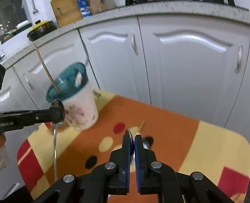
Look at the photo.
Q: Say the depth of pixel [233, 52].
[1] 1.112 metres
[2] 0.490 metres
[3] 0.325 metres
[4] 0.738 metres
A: 3
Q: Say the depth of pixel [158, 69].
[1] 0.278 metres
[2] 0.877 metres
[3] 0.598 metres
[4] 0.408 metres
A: 3
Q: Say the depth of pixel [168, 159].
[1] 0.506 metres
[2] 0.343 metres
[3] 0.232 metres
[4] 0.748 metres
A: 3
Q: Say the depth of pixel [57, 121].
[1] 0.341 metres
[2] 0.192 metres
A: 2
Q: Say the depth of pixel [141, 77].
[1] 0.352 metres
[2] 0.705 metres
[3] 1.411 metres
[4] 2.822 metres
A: 2
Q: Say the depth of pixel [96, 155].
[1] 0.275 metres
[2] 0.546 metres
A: 1
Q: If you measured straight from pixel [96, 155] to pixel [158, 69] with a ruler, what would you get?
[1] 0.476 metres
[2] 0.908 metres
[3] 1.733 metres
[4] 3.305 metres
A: 1
